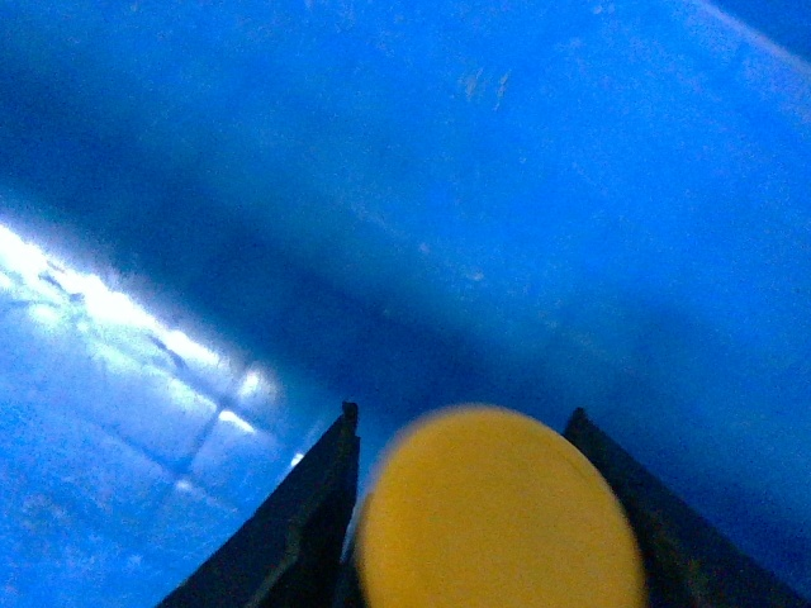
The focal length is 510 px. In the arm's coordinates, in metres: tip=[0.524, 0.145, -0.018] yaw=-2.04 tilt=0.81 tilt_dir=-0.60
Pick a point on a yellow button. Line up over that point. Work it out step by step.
Yellow button: pixel (501, 519)
Going straight down, the gripper lands at: (459, 430)
Error right in the picture ≈ -0.002 m
Error up in the picture ≈ -0.012 m
Picture right, in the arm's axes = (cos(yaw), sin(yaw)) = (cos(-2.04), sin(-2.04)) = (-0.452, -0.892)
Picture up, in the arm's axes = (-sin(yaw), cos(yaw)) = (0.892, -0.452)
Move = error right * picture right + error up * picture up = -0.002 * (-0.452, -0.892) + (-0.012) * (0.892, -0.452) = (-0.010, 0.007) m
Goal = tip + move = (0.524, 0.145) + (-0.010, 0.007) = (0.514, 0.152) m
Distance to move = sqrt((-0.010)^2 + 0.007^2) = 0.012 m
Lined up to begin with (within 0.02 m)? 0.012 < 0.02, so yes
